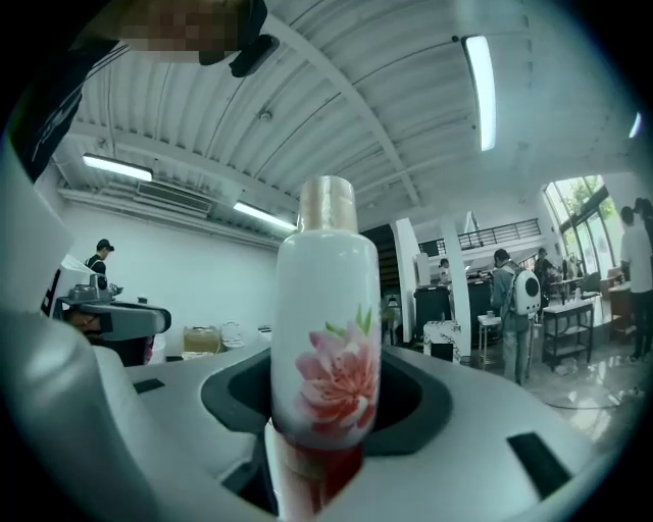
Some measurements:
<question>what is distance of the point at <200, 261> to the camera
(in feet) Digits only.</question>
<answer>8.0</answer>
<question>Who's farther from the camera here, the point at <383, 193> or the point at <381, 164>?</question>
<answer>point at <383, 193></answer>
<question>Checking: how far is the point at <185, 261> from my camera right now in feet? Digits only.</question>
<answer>7.3</answer>
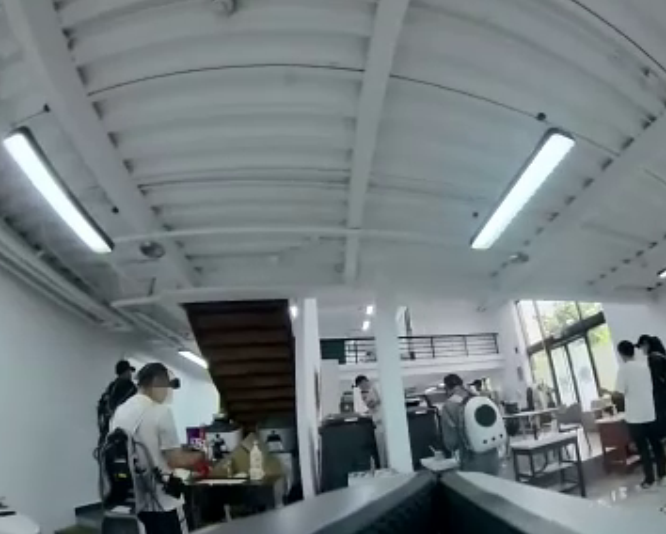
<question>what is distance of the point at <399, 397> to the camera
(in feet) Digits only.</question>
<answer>8.2</answer>
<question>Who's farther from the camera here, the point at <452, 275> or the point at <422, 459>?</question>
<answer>point at <452, 275></answer>
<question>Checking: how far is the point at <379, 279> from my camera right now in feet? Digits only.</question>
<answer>10.2</answer>
